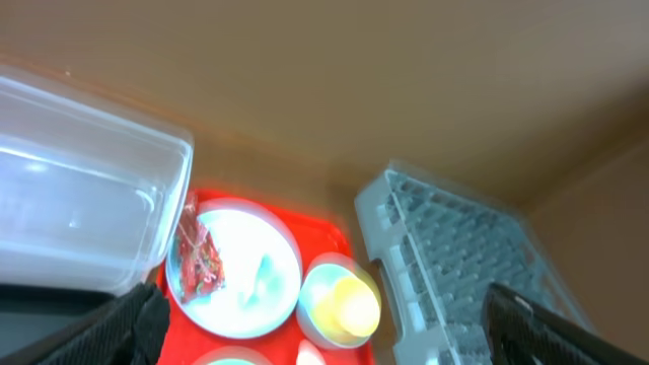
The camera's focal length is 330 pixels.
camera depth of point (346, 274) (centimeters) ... 49.8
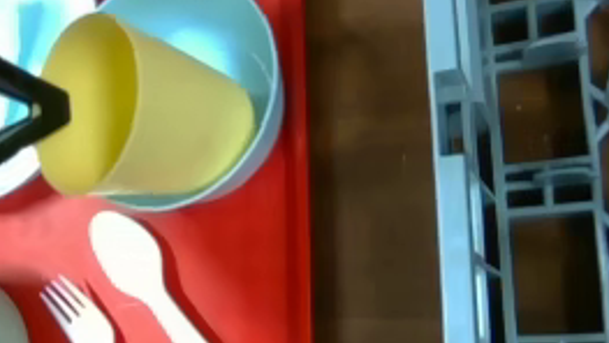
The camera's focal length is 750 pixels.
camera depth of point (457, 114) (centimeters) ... 27.3
